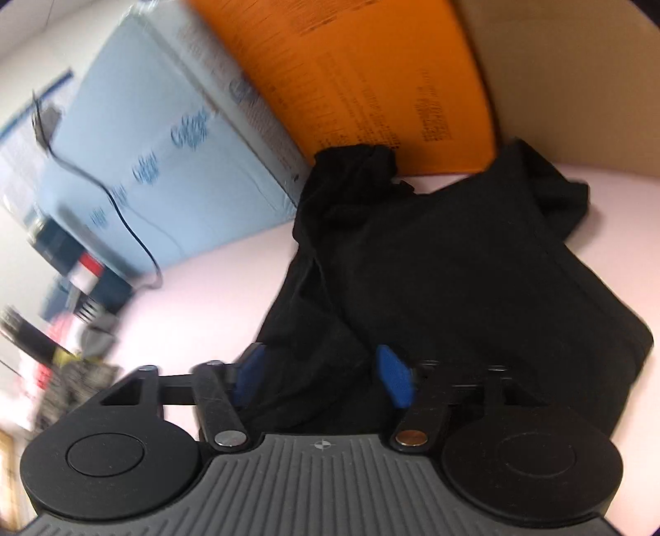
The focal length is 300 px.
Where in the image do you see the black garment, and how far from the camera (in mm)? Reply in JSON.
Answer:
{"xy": [433, 264], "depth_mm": 160}

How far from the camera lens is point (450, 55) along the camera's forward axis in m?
0.165

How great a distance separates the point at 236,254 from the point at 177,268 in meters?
0.122

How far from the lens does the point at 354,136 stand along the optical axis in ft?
0.896

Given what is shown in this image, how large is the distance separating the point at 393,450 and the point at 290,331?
129 mm

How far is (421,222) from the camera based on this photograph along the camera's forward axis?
0.181 metres

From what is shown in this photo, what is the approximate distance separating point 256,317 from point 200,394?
15.3cm

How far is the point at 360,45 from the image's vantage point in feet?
0.620

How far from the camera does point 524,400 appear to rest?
66 mm

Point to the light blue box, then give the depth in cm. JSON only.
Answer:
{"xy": [165, 136], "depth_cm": 27.9}

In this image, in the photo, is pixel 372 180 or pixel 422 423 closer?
pixel 422 423

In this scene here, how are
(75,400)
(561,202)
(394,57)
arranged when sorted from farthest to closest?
1. (75,400)
2. (394,57)
3. (561,202)

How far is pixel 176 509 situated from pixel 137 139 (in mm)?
366

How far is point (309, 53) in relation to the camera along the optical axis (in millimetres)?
216

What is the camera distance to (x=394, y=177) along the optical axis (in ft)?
0.903

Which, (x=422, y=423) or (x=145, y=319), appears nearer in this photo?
(x=422, y=423)

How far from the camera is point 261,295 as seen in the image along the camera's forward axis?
0.238 metres

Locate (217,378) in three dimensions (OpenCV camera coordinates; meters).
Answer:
(-0.030, 0.030, 0.083)

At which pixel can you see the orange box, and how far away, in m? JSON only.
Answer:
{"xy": [371, 83], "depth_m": 0.216}

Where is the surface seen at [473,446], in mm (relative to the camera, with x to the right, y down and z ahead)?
(30, 34, 49)
